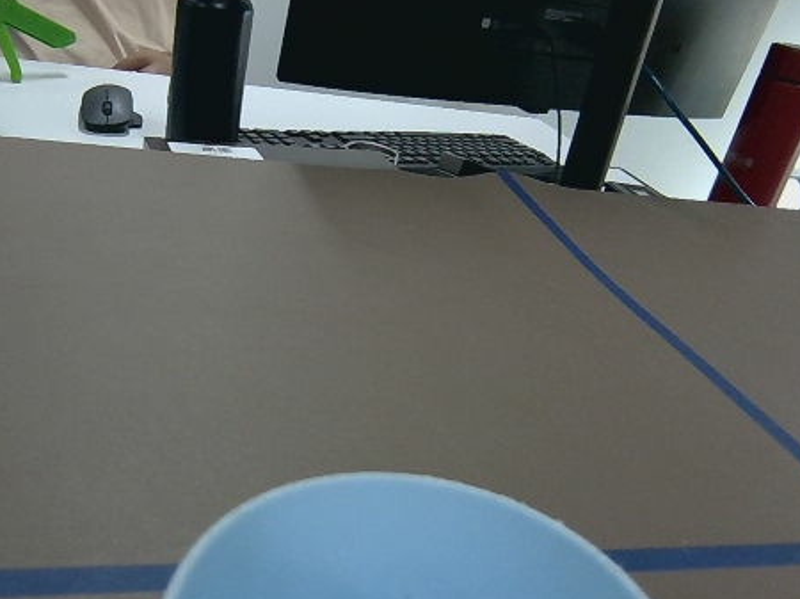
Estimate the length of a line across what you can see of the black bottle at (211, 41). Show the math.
Real size ≈ 6.6 cm
Edges: (175, 39), (248, 45)
Size in the image = √((248 - 175)² + (45 - 39)²) = 73 px
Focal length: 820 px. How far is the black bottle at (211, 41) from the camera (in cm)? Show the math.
Distance from the camera = focal length × real size / size in the image = 820 × 6.6 / 73 = 74.1 cm
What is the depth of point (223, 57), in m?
0.74
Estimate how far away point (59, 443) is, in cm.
28.4
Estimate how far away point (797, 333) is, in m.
0.48
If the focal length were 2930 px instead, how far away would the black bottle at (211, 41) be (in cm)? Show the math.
Distance from the camera = focal length × real size / size in the image = 2930 × 6.6 / 73 = 264.9 cm
